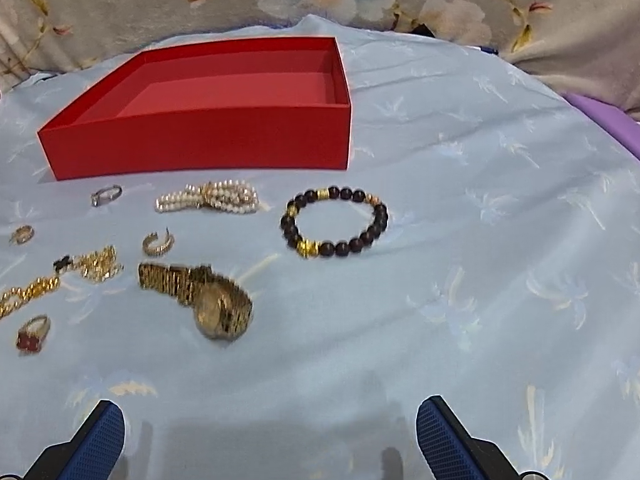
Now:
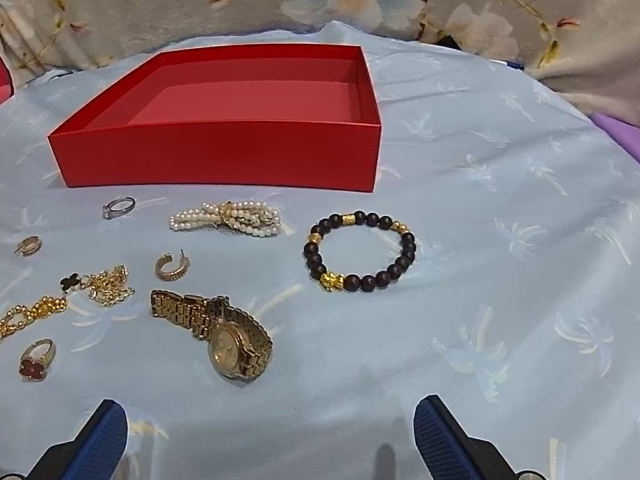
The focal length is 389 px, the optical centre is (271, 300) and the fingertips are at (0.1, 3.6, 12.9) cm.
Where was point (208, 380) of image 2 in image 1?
[193, 341]
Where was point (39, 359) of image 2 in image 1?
[35, 333]
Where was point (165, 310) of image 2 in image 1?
[152, 280]
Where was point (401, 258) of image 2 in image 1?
[373, 226]
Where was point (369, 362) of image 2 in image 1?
[345, 317]
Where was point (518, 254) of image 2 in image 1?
[489, 220]
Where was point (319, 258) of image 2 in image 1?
[296, 228]
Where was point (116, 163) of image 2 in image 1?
[103, 155]
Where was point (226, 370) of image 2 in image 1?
[210, 330]
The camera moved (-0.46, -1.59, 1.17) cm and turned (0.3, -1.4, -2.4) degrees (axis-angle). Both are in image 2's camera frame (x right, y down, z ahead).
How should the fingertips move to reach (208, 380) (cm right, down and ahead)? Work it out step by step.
Match in image 1: (193, 341)
Lens distortion: small
Without the rotation = (193, 341) rotated by (-0.3, 1.4, 2.4) degrees = (201, 340)
Shift in y = 340 - 380 = -40 px
Pixels from centre = 340 - 300 = 40 px
Depth = (focal length × move down - pixels from centre × move ahead) / shift = (389 × (-1.59) - 40 × 1.17) / (-40) = (-618.51 - 46.8) / (-40) = -665.31 / (-40) = 16.6 cm
Right of the camera = (x - centre x) × depth / focal length = (208 - 271) × 16.6 / 389 = -2.7 cm
Down from the camera = (y - centre y) × depth / focal length = (380 - 300) × 16.6 / 389 = 3.4 cm
Offset = (right, down, depth) - fingertips = (-2.7, 3.4, 16.6) - (0.1, 3.6, 12.9) = (-2.8, -0.2, 3.7) cm
Between the fingers? no
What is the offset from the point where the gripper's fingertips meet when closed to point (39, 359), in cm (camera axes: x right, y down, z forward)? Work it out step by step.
Match in image 1: (35, 333)
Lens distortion: too large to triangulate
Depth by eye ≈ 16.1 cm
Right of the camera ≈ -11.1 cm
Down from the camera ≈ 2.8 cm
Offset = (right, down, depth) - fingertips = (-11.1, 2.8, 16.1) - (0.1, 3.6, 12.9) = (-11.2, -0.8, 3.2) cm
Between the fingers? no
